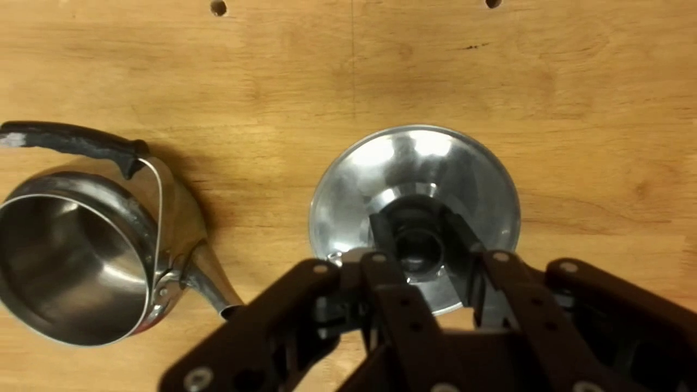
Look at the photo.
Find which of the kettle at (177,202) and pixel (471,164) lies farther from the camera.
the kettle at (177,202)
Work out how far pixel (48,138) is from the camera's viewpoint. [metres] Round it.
approx. 0.21 metres
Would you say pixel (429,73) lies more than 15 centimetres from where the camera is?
yes
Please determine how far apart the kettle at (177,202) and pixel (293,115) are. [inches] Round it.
approx. 4 inches
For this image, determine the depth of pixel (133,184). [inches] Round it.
approx. 9 inches
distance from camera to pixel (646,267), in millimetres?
approx. 270 millimetres
